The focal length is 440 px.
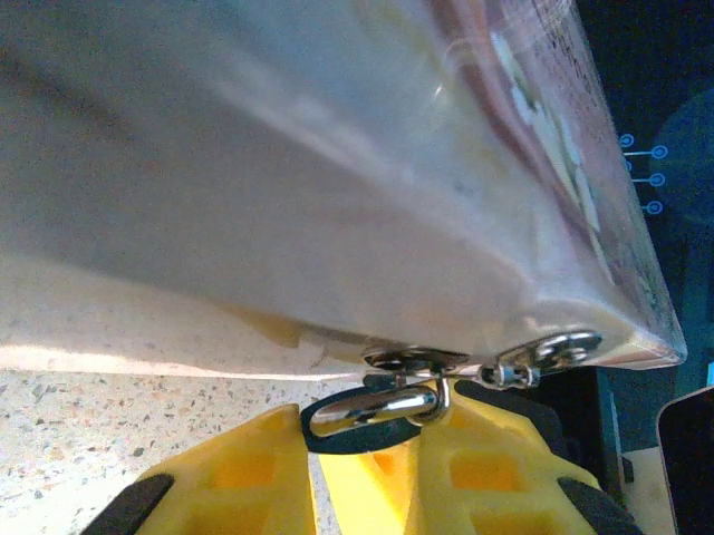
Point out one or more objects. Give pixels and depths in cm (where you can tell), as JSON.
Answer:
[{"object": "metal hasp", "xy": [418, 359], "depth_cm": 7.9}, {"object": "pink box", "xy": [335, 167]}, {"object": "padlock", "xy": [348, 433]}]

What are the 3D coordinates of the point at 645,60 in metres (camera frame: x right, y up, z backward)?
(0.390, 0.279, -0.580)

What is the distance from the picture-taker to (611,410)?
0.154m

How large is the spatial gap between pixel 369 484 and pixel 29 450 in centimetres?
10.4

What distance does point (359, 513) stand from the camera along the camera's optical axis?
4.57 inches

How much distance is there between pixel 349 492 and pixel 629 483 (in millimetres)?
97

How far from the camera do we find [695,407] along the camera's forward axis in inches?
4.62

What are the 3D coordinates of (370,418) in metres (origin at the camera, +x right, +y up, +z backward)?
(0.002, -0.025, -0.072)

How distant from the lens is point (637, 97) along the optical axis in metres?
0.585

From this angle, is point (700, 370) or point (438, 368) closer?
point (438, 368)

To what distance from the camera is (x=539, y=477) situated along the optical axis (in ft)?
0.201

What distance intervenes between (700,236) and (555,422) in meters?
0.554

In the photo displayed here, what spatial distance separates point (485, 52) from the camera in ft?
0.196

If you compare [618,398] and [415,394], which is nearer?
[415,394]

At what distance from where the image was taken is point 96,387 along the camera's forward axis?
14.4 centimetres

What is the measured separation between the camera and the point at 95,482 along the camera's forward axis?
14.6 centimetres

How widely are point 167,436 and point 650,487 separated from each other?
0.170m

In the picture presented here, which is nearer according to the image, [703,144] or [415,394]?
[415,394]
